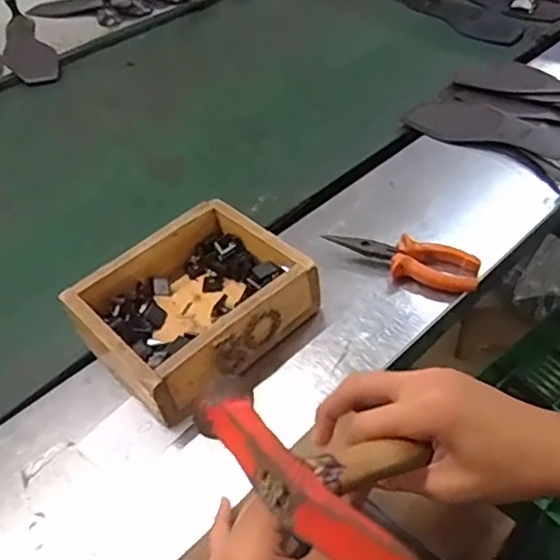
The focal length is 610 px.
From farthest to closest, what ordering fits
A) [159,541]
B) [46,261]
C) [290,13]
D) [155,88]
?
[290,13] → [155,88] → [46,261] → [159,541]

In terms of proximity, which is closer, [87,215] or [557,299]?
[87,215]

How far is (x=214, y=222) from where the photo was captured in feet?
2.038

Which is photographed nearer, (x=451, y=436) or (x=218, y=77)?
(x=451, y=436)

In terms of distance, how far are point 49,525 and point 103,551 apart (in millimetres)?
48

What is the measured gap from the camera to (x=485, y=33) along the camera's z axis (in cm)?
95.2

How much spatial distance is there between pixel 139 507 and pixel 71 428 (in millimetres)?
94

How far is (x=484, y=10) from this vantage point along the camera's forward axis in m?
0.995

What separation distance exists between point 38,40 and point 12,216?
43.5 cm

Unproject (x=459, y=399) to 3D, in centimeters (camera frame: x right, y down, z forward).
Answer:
(10.0, 6.6, 33.6)

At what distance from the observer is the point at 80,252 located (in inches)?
27.72

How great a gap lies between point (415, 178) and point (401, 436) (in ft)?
1.402

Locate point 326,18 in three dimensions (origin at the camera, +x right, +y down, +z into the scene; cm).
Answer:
(8.0, -45.2, 102.4)

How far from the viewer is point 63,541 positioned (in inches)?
18.14

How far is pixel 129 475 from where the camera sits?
491 millimetres

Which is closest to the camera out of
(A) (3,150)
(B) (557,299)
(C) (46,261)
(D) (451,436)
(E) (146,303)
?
(D) (451,436)

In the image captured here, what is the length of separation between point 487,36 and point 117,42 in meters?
0.636

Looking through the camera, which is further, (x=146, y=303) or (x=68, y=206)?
(x=68, y=206)

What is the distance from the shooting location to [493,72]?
2.692 ft

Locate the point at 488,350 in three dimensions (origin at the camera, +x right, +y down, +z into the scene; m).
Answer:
(0.476, 0.160, 1.375)

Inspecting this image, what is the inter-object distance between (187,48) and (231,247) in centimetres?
53.3

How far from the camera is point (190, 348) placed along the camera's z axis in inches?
19.27

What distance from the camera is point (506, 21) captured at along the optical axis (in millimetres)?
964
